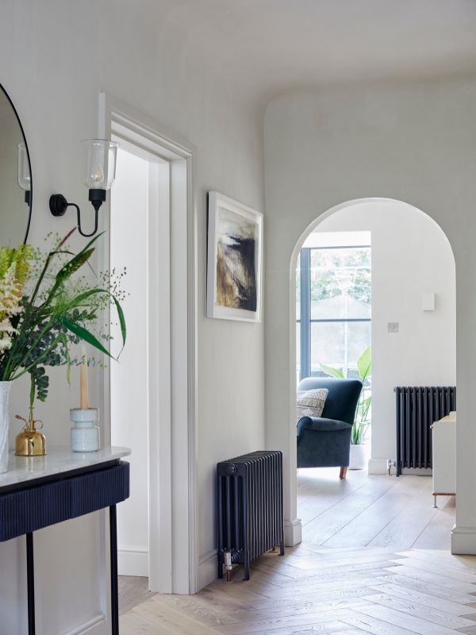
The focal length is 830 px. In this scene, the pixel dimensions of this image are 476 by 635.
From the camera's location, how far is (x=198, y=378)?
4.19 meters

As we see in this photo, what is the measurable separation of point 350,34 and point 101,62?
59.7 inches

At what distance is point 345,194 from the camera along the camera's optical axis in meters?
5.11

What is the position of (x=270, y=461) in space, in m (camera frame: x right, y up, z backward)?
(0.18, -0.81, -4.69)

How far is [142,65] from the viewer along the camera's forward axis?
12.0 ft

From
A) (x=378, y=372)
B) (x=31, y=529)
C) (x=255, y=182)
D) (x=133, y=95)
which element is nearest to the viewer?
(x=31, y=529)

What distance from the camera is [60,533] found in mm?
2932

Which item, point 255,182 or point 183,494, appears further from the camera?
point 255,182

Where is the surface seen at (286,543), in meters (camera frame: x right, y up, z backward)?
(0.30, -1.37, -5.05)

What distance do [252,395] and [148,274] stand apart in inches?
46.3

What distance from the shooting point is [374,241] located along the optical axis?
826 centimetres

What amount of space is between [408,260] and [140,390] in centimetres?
443

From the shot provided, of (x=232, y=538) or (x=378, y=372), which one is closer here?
(x=232, y=538)

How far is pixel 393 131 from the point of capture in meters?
5.05

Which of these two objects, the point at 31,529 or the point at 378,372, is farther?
the point at 378,372

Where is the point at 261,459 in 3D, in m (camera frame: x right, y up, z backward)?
(0.13, -0.77, -4.54)

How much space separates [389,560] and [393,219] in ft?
14.1

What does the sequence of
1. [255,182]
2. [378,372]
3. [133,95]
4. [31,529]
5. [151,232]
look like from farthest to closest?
[378,372] > [255,182] > [151,232] > [133,95] > [31,529]

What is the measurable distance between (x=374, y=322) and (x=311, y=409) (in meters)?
1.10

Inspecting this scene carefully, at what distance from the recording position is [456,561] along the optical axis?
464 cm

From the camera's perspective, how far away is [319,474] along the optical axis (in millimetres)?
7977

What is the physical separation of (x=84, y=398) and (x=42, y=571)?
63 centimetres

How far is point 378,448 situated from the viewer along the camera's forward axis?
809 cm
